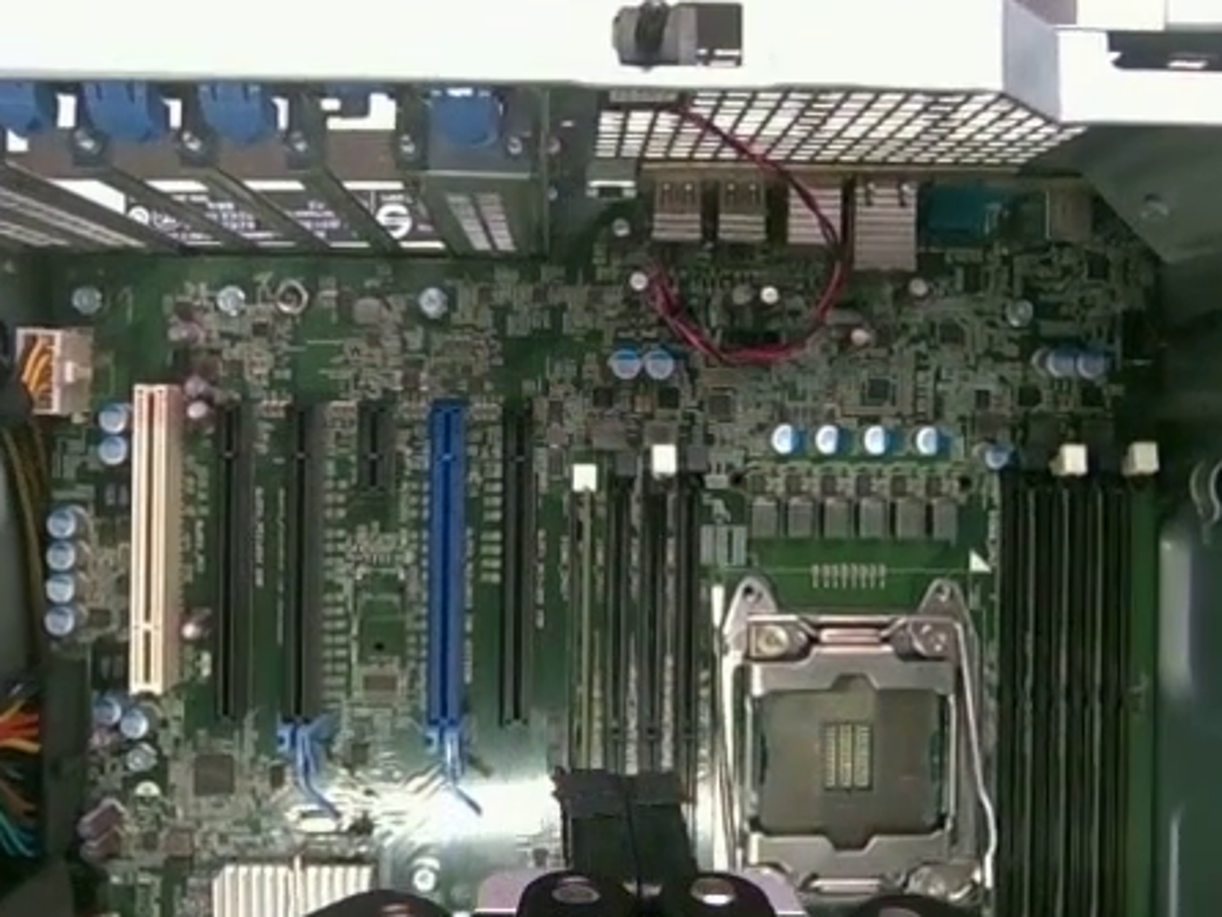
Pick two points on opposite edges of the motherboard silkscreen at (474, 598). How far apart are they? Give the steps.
True span ≈ 28.4 cm
Opposite edges: (69, 626), (1039, 559)
Apparent span = sqrt((1039 - 69)^2 + (626 - 559)^2) = 972 px
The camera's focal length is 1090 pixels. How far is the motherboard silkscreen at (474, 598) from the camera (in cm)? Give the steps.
Distance = focal length * true span / apparent span = 1090 * 28.4 / 972 = 31.8 cm
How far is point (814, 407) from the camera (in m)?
0.318
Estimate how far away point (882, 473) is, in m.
0.317
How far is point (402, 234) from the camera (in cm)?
28.4
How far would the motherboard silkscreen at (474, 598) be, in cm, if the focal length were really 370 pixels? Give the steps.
Distance = focal length * true span / apparent span = 370 * 28.4 / 972 = 10.8 cm
